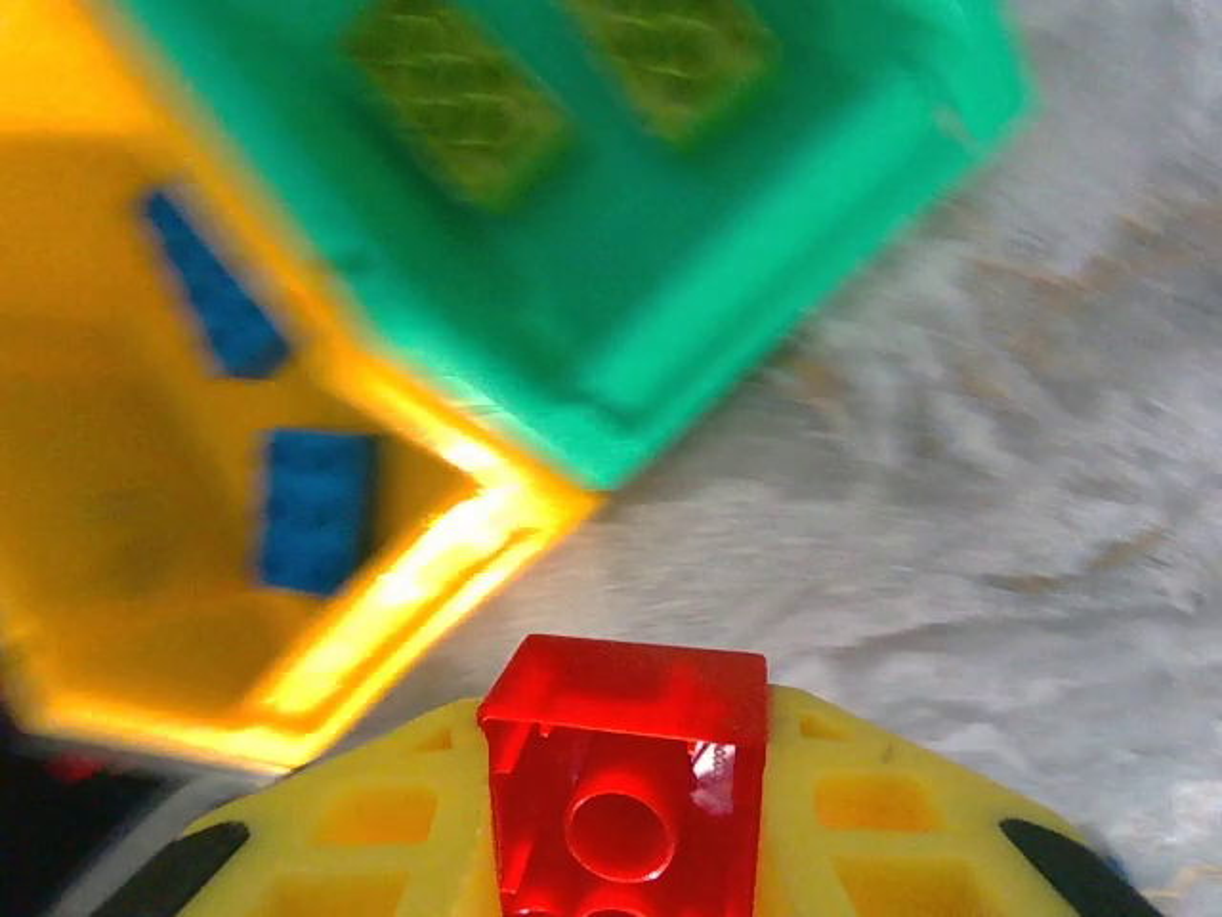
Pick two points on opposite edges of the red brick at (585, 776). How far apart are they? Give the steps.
True span ≈ 2.7 cm
Opposite edges: (489, 776), (762, 776)
Apparent span = 762 − 489 = 273 px
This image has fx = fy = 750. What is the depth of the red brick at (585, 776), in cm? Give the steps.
Depth = focal length × true span / apparent span = 750 × 2.7 / 273 = 7.4 cm
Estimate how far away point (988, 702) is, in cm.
17.9
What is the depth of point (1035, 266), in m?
0.171
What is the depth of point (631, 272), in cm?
19.8
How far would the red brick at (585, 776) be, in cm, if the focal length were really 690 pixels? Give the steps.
Depth = focal length × true span / apparent span = 690 × 2.7 / 273 = 6.8 cm
